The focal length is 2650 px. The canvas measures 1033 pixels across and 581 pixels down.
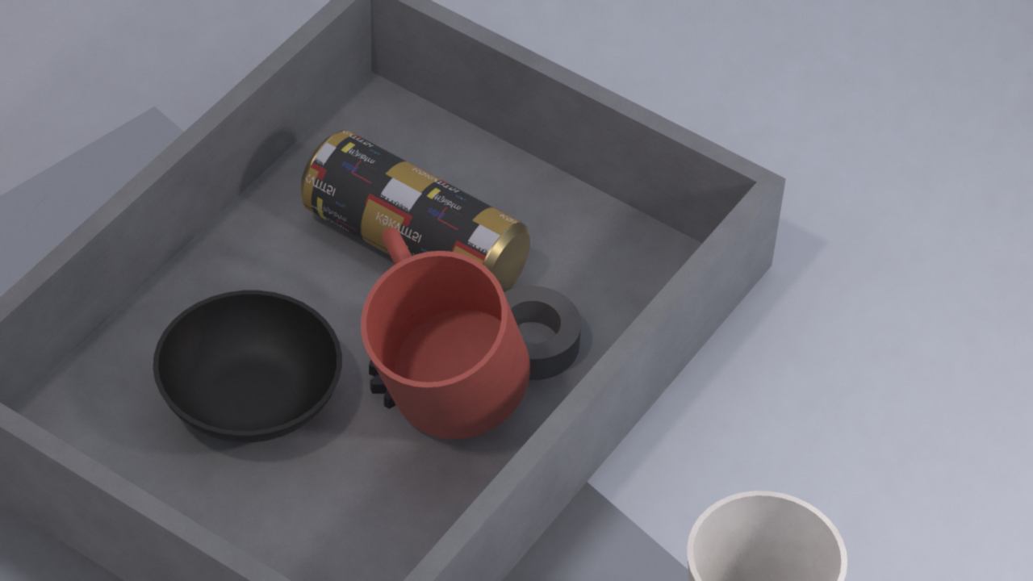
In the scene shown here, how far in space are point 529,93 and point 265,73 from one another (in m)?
0.158

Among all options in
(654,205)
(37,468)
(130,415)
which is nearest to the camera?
(37,468)

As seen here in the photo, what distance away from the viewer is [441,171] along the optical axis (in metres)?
1.617

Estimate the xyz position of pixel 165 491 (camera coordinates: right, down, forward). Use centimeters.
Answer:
(-19.2, 11.0, 145.1)

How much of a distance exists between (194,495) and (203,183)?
20.4cm

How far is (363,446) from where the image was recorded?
1.476m

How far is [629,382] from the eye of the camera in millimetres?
1453

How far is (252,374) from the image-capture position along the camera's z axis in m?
1.502

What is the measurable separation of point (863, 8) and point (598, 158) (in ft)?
0.823

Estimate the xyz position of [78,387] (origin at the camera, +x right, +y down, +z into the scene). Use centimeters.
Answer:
(-24.7, 5.5, 149.6)

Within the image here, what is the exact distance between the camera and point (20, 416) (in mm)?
1390

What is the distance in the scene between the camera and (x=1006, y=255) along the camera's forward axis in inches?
62.83

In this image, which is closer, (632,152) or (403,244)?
(403,244)

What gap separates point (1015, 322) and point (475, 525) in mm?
390

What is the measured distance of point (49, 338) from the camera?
1.485 meters

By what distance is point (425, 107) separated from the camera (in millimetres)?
1653
